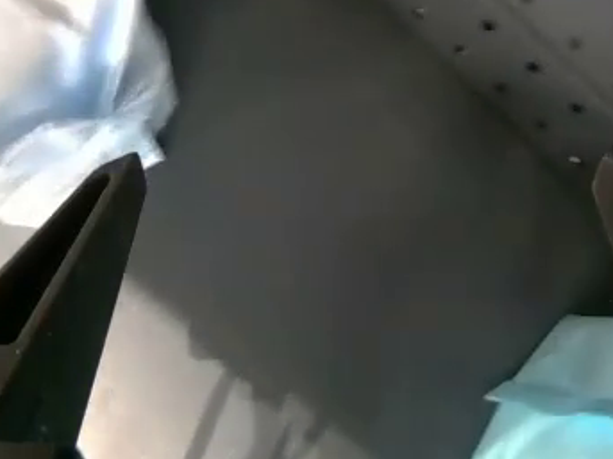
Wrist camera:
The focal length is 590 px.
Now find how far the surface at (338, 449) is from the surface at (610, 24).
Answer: approx 185 millimeters
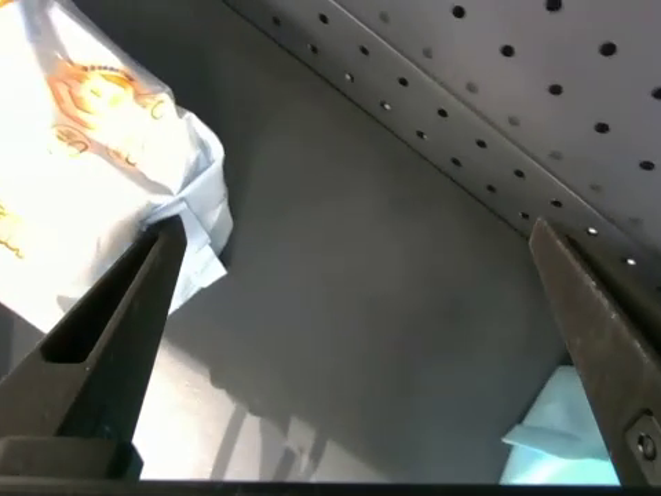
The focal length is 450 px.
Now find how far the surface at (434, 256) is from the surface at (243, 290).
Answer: approx 102 millimeters
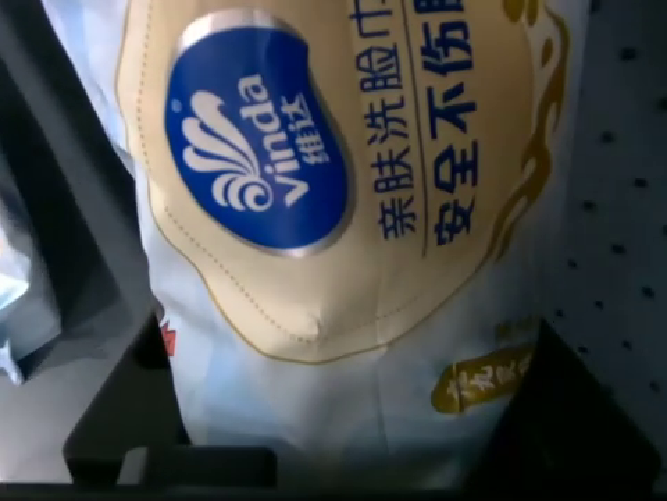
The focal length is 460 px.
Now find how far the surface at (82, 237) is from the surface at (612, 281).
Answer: approx 313 millimeters
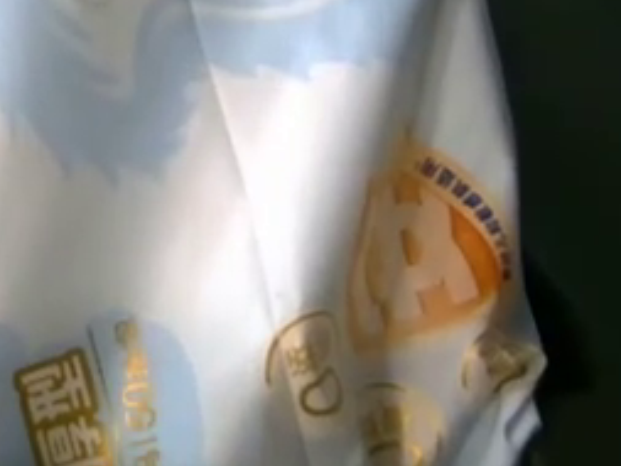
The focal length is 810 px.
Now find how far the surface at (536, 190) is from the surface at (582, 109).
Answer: approx 24 millimeters
